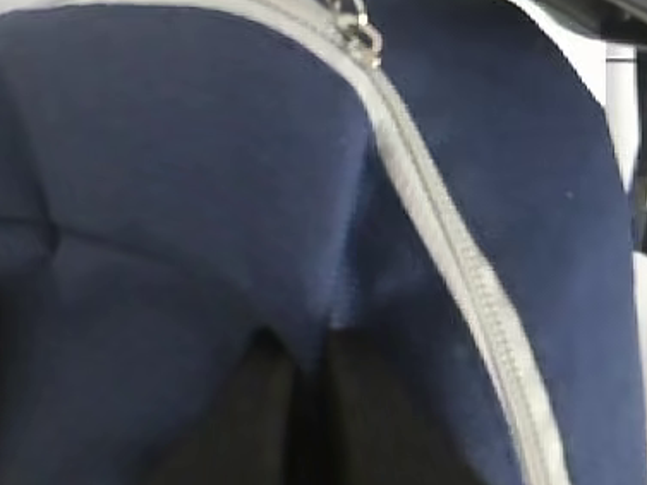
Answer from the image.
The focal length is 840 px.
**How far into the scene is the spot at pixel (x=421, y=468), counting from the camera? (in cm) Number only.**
8.1

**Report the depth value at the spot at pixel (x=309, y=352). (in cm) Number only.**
10.9

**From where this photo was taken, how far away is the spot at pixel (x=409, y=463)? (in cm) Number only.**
8.2

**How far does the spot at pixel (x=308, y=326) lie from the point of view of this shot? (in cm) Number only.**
10.9

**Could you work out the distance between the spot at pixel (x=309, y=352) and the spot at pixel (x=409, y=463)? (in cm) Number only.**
2.9

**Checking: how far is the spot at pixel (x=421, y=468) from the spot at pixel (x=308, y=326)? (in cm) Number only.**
3.1

